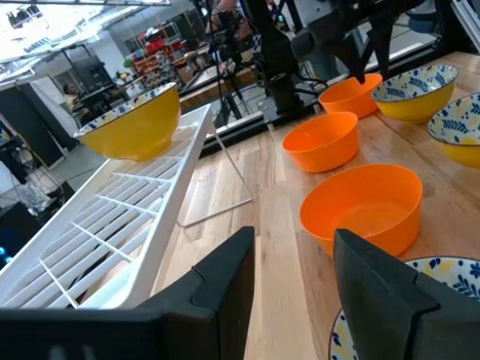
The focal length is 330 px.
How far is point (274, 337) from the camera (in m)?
0.29
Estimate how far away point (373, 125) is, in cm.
55.5
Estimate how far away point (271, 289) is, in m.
0.34
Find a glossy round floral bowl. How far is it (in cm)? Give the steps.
Pixel: (129, 132)
Opposite edges: (95, 151), (179, 109)
Size in pixels = sqrt((179 - 95)^2 + (151 - 109)^2) = 94 px
Real size: about 9.1 cm
Distance from the camera = focal length * real size / size in pixels = 330 * 9.1 / 94 = 31.9 cm
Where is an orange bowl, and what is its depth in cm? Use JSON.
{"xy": [364, 201], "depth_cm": 38.4}
